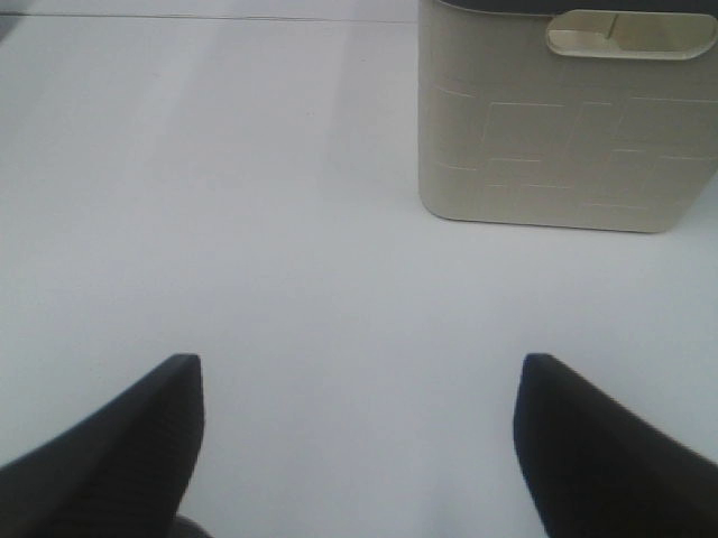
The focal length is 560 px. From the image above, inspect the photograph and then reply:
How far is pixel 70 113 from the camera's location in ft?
1.892

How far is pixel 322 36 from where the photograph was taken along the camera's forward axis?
26.41 inches

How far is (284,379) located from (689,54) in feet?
1.058

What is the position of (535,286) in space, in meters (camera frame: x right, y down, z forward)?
(0.138, 0.029, 0.440)

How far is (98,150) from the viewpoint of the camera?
0.540 meters

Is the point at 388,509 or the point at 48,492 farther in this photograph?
the point at 388,509

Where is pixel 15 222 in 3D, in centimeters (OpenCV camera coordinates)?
(-29.2, -2.3, 48.2)

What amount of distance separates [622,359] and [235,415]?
0.887 feet

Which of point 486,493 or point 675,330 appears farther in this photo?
point 675,330

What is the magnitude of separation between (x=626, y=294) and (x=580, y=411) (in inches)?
15.01

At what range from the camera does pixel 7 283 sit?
1.446ft

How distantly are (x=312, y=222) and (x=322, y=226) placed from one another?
0.010 m

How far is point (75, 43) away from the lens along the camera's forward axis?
0.661m

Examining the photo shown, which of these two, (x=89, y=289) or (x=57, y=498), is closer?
(x=57, y=498)

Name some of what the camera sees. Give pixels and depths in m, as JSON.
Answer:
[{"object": "beige plastic bin", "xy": [561, 135], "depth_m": 0.390}]

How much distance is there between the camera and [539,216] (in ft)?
1.530

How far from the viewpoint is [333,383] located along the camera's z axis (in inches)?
15.26

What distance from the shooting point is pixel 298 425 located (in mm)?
369
